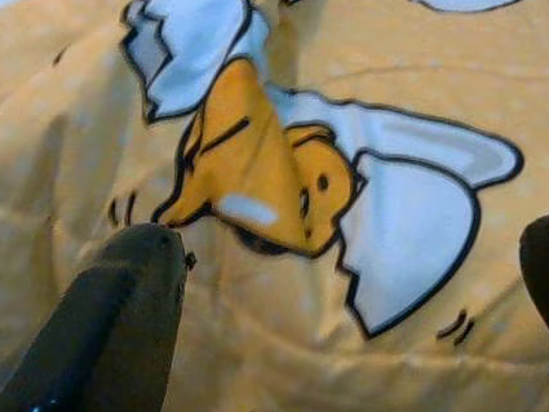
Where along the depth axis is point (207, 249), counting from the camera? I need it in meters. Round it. 0.33 meters
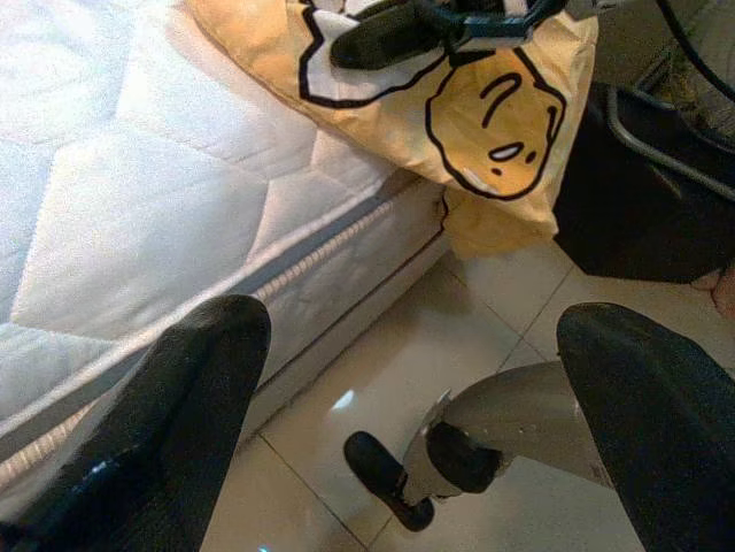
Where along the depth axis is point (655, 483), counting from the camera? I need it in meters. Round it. 0.07 meters
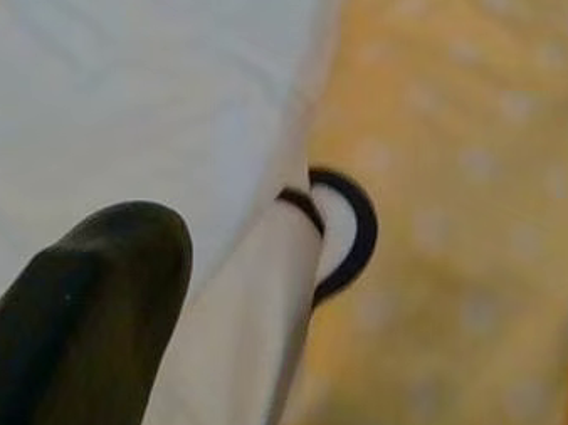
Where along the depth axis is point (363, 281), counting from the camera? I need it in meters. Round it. 0.18 meters
